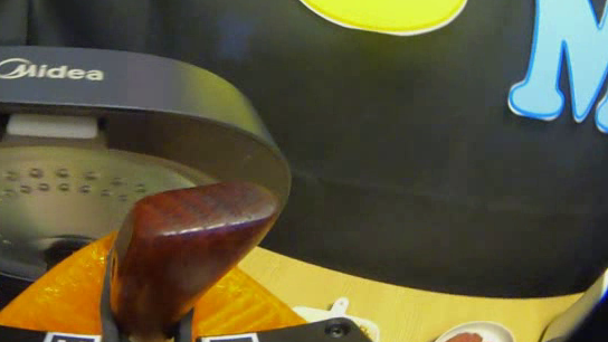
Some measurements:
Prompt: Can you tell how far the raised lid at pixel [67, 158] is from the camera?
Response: 11.6 cm

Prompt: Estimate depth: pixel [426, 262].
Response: 62.2 cm

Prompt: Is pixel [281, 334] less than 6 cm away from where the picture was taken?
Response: No

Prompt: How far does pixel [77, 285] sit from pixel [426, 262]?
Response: 63.0 cm

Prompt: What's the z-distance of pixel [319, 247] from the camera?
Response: 67.6 cm

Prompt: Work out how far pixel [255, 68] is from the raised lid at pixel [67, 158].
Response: 48.7 cm

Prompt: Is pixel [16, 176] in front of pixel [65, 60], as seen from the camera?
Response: No

